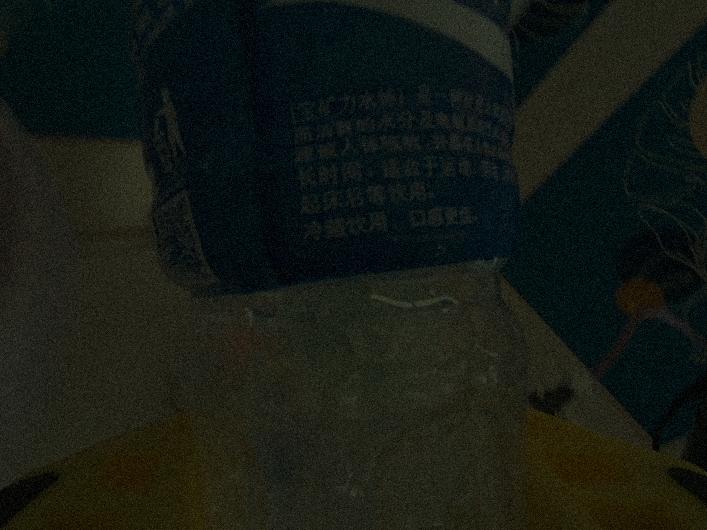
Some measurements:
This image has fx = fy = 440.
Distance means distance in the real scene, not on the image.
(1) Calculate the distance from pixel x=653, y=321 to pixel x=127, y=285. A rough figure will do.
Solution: 717 mm.
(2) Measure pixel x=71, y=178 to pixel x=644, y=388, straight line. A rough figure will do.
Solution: 813 mm.
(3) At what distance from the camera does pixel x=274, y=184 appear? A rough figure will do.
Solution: 61 mm.
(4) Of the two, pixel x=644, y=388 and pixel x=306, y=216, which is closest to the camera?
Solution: Pixel x=306, y=216.
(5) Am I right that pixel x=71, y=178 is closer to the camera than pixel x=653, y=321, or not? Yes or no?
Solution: Yes.
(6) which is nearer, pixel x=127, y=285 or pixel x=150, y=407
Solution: Pixel x=150, y=407.
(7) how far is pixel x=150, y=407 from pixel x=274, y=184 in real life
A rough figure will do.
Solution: 429 mm.
